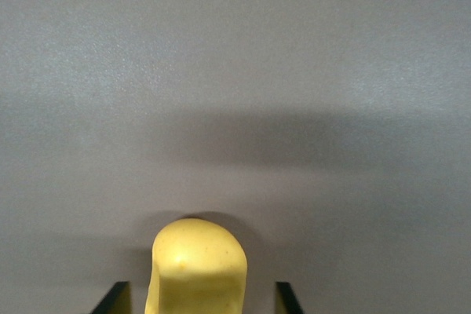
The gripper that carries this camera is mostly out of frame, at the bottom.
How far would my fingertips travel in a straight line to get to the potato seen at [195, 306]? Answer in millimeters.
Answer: 11 millimeters
